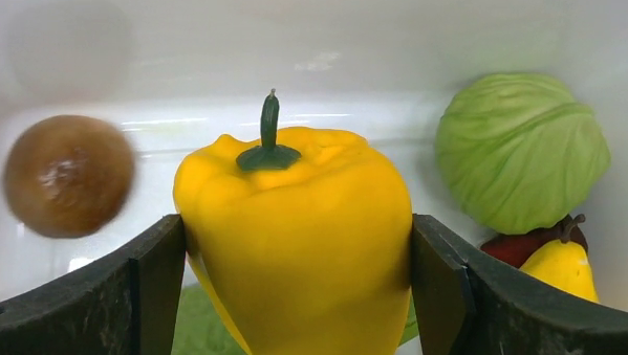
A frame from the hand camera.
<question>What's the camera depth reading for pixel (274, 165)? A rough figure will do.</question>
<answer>That's 13 cm.</answer>
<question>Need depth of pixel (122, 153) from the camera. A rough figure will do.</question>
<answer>About 28 cm.</answer>
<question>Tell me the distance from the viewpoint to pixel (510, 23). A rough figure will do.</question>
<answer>It's 22 cm away.</answer>
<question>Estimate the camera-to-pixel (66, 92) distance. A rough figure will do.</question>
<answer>The camera is 26 cm from pixel (66, 92).</answer>
